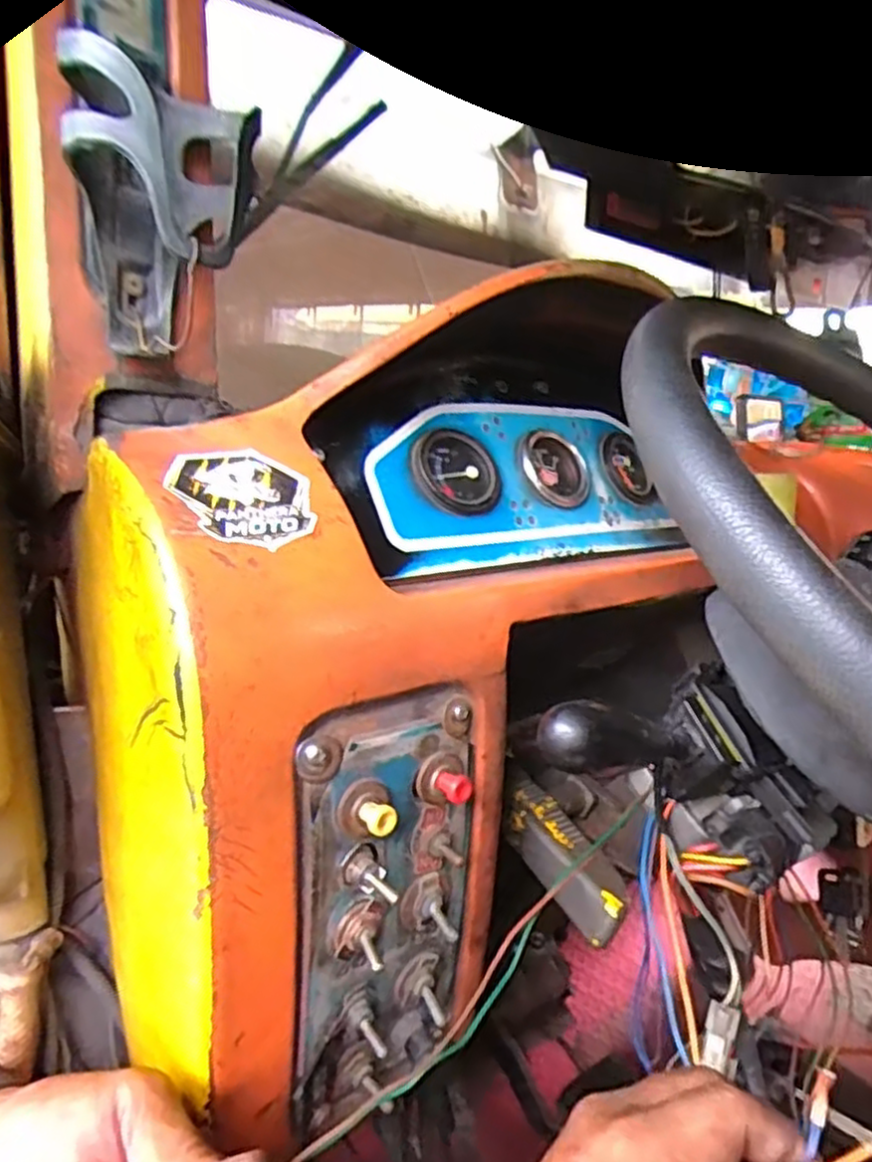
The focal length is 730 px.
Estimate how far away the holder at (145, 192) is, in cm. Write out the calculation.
Edges: (119, 43), (135, 358)
Real span ~ 13.8 cm
Span in the image = sqrt((135 - 119)**2 + (358 - 43)**2) = 315 px
Depth = focal length * real span / span in the image = 730 * 13.8 / 315 = 32.0 cm
